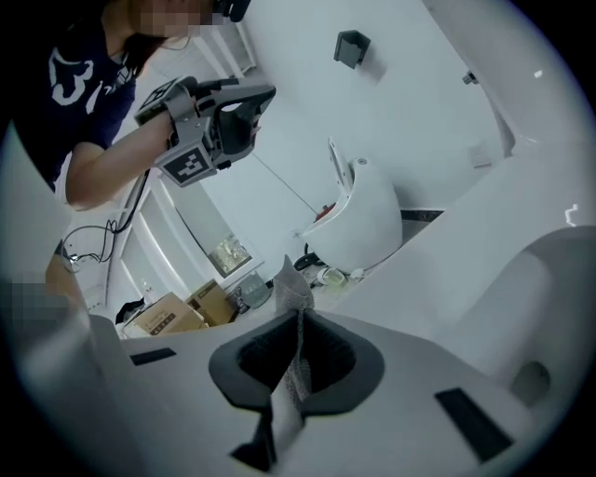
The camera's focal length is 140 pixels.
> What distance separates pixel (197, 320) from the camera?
Roughly 992 mm.
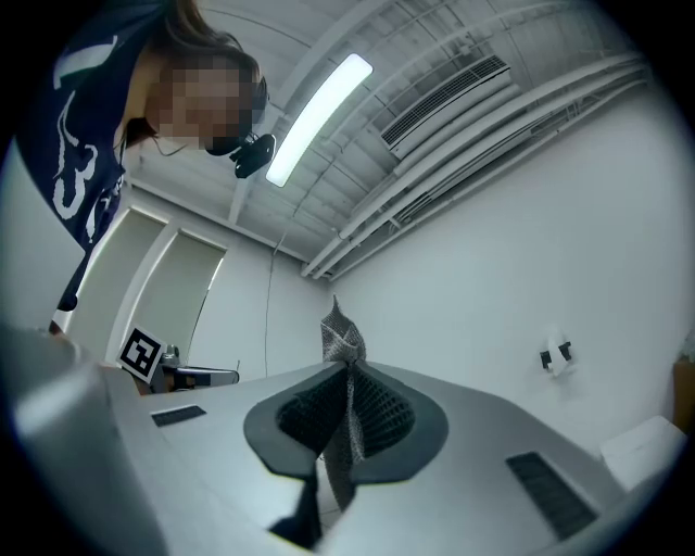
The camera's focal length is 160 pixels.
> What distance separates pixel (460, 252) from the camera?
Roughly 1296 mm.
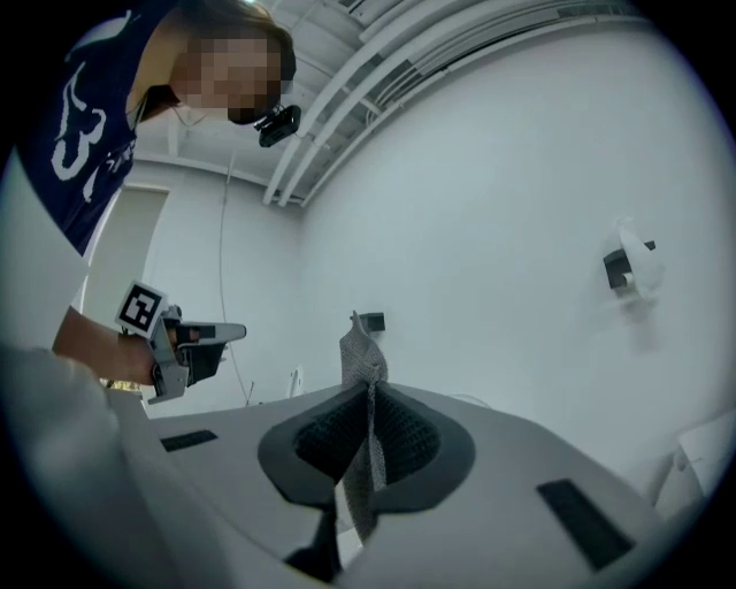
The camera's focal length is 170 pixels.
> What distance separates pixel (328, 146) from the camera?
Roughly 1345 mm.
